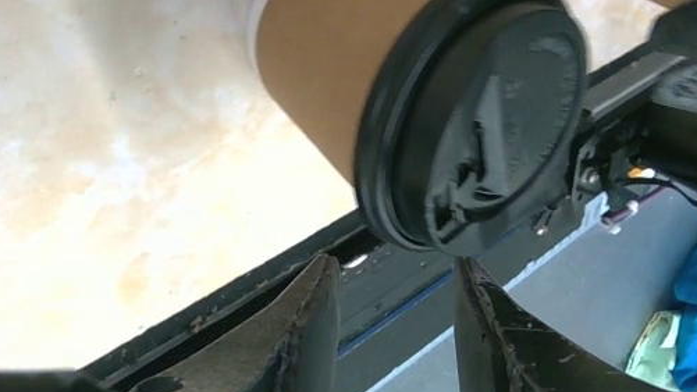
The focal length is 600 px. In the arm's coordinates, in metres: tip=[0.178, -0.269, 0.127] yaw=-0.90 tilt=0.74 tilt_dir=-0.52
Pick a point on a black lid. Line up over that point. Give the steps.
Black lid: pixel (473, 107)
Spot straight below the gripper: (192, 102)
Gap right in the image: about 0.034 m
Gap up in the image: about 0.029 m
Image right, in the arm's axes = (cos(yaw), sin(yaw)) = (cos(-0.90), sin(-0.90)) = (0.622, -0.783)
Image up, in the arm's axes = (-sin(yaw), cos(yaw)) = (0.783, 0.622)
Move = gap right * image right + gap up * image up = 0.034 * (0.622, -0.783) + 0.029 * (0.783, 0.622) = (0.044, -0.009) m
Goal = tip + move = (0.178, -0.269) + (0.044, -0.009) = (0.222, -0.278) m
Distance to move = sqrt(0.044^2 + (-0.009)^2) = 0.045 m
Lined up already (within 0.02 m)? 0.045 >= 0.02, so no
